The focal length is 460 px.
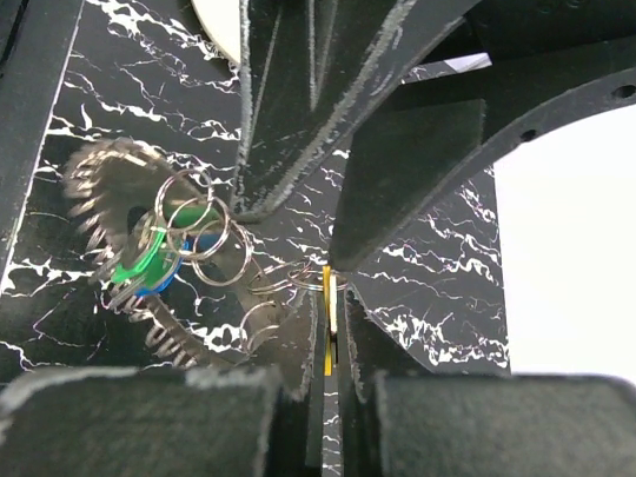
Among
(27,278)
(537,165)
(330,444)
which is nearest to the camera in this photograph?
(27,278)

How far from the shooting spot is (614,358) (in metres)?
0.634

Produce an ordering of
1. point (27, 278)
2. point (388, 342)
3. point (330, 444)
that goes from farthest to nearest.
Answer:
point (330, 444), point (27, 278), point (388, 342)

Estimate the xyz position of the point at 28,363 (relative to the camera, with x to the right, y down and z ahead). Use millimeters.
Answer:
(-205, 88, 334)

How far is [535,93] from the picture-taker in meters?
0.145

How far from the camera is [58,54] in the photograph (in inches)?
15.63

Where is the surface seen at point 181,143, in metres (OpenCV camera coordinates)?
(-0.131, -0.092, 0.450)

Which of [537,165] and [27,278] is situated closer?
[27,278]

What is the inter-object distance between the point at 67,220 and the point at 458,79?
32.7 cm

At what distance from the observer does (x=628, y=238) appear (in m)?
0.654

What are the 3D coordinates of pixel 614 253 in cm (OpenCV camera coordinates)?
(44.1, 2.3, 66.4)

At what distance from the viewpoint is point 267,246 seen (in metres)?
0.488

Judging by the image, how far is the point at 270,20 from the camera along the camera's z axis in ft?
0.438

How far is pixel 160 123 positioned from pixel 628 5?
0.397m

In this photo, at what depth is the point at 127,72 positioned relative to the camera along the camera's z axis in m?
0.430

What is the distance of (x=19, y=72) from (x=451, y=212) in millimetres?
585

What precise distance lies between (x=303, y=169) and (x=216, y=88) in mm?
411

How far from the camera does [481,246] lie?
766mm

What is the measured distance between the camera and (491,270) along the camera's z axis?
772 mm

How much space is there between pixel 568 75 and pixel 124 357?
36.1cm

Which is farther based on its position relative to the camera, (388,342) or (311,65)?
(311,65)

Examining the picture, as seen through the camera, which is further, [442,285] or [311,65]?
[442,285]

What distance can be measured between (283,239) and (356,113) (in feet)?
1.289
